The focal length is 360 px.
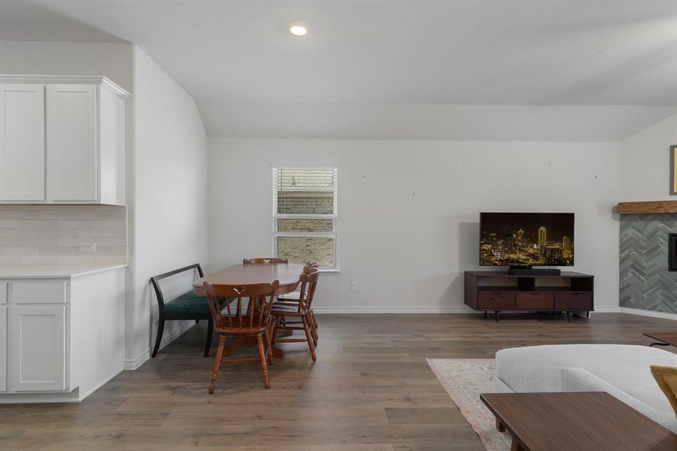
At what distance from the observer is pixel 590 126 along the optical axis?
5.13 m

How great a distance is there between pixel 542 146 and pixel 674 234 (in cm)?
205

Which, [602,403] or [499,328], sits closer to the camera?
[602,403]

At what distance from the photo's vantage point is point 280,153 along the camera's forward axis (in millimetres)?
5336

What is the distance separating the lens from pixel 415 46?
324 centimetres

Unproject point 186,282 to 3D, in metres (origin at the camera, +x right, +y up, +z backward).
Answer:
(-1.84, -0.69, -4.41)

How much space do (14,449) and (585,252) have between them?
257 inches

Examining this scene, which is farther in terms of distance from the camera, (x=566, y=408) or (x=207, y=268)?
(x=207, y=268)

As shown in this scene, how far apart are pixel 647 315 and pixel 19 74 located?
7.72m

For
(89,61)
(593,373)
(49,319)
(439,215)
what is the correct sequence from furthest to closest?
(439,215) > (89,61) > (49,319) > (593,373)

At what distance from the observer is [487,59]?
3.48 m

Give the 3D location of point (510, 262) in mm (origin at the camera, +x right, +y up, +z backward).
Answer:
(2389, -518, -5047)

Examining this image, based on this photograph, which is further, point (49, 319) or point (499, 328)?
point (499, 328)

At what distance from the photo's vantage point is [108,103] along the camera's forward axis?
9.77 feet

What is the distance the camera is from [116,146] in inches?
123

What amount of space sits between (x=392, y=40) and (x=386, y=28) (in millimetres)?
214

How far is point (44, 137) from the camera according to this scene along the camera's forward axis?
2863 mm

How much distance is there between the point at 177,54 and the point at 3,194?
6.09ft

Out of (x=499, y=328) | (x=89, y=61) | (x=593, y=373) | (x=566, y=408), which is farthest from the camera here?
(x=499, y=328)

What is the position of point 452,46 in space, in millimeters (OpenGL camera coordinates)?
(1015, 1598, -3234)

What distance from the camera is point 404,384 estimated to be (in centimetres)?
290

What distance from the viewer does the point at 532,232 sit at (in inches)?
199

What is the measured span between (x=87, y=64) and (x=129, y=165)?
0.96 meters
